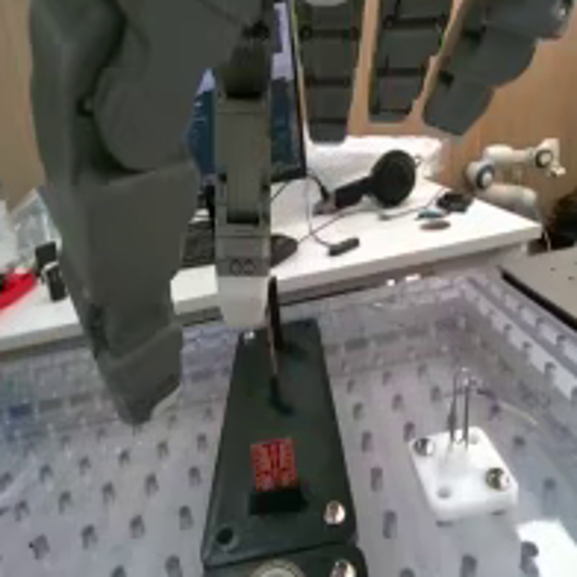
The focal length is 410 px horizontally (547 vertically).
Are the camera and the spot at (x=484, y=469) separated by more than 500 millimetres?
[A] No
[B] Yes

A

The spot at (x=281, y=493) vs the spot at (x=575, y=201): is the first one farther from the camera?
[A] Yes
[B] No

B

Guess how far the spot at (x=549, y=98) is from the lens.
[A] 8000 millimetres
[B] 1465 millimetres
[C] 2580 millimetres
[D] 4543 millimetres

C

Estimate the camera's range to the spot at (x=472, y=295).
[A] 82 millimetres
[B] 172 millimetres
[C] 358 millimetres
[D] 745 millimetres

C

